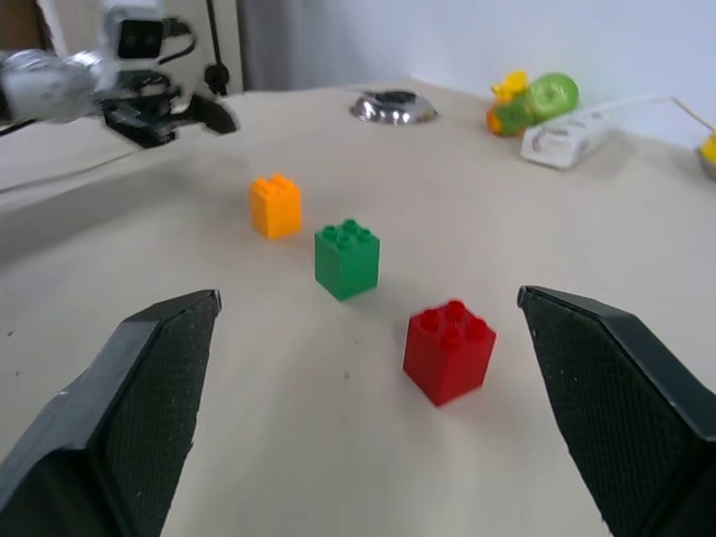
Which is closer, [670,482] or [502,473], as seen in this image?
[670,482]

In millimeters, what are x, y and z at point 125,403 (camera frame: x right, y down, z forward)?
(-31, 19, 60)

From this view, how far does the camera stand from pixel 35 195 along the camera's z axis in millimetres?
430

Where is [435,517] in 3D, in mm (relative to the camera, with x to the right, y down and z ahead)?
(35, 104, 181)

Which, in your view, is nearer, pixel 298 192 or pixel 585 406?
pixel 585 406

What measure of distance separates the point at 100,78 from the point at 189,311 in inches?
15.45

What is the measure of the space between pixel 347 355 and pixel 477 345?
78 millimetres

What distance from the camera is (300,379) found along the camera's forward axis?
0.800 ft

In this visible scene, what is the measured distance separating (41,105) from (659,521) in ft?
1.542

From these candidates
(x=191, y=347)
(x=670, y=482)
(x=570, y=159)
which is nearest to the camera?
(x=670, y=482)

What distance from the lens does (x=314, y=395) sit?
235 millimetres

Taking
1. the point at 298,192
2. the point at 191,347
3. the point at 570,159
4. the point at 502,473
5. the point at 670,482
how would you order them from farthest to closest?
the point at 570,159, the point at 298,192, the point at 502,473, the point at 191,347, the point at 670,482

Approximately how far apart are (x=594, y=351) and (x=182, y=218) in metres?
0.383

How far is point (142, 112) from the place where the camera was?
0.395 meters

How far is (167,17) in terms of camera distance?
0.387 m

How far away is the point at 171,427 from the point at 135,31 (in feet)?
1.315

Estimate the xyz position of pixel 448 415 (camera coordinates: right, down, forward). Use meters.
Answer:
(0.049, 0.077, 0.226)

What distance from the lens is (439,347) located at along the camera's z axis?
0.721 feet

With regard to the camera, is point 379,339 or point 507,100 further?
point 507,100

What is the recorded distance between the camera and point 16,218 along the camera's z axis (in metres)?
0.392

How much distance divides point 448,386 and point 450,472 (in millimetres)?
42

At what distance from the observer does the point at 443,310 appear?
0.778 feet

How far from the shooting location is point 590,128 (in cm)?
55.4
